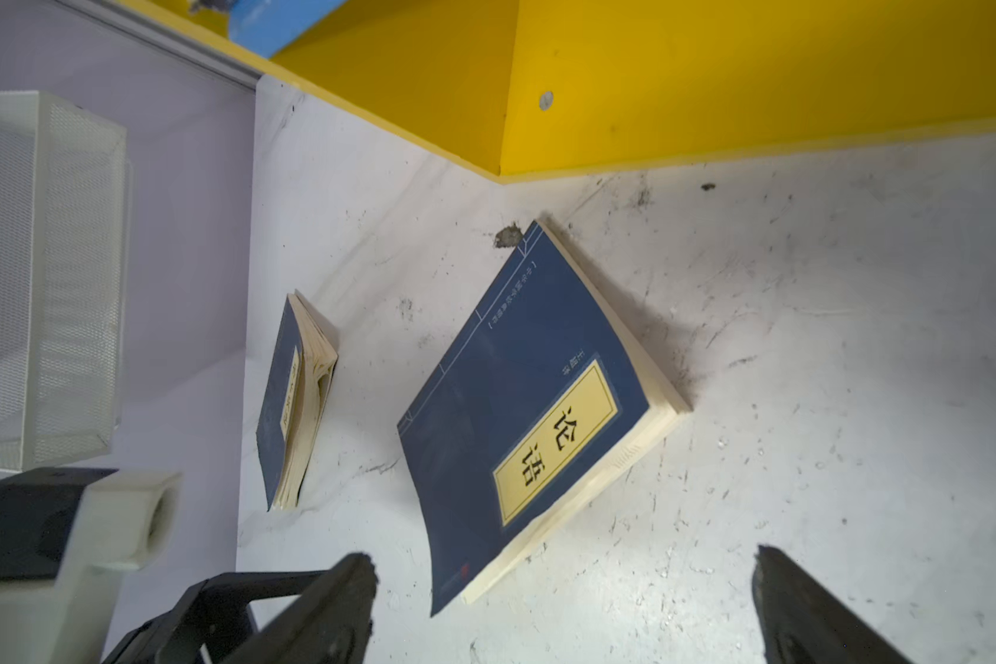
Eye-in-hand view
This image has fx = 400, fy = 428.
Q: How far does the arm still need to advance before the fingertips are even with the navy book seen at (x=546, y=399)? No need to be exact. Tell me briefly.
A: The navy book seen at (x=546, y=399): 110mm.
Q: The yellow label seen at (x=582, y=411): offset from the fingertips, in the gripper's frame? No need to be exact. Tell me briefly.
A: The gripper should go 14mm right, 22mm down and 90mm forward.
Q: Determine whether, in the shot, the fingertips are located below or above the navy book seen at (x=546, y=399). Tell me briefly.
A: In the shot, the fingertips are below the navy book seen at (x=546, y=399).
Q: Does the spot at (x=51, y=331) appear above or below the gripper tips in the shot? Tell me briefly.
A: In the shot, the spot at (x=51, y=331) is above the gripper tips.
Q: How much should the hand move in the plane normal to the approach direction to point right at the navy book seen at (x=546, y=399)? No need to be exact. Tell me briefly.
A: Move 3mm left and 30mm down.
